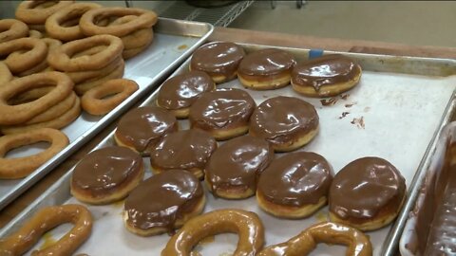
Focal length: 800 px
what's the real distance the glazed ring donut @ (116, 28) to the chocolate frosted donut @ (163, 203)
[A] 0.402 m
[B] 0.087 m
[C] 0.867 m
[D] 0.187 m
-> [A] 0.402 m
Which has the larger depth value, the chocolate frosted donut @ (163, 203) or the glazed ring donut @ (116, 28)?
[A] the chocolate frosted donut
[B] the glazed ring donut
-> [B] the glazed ring donut
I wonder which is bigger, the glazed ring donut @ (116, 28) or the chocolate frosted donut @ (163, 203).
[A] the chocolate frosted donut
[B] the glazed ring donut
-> [B] the glazed ring donut
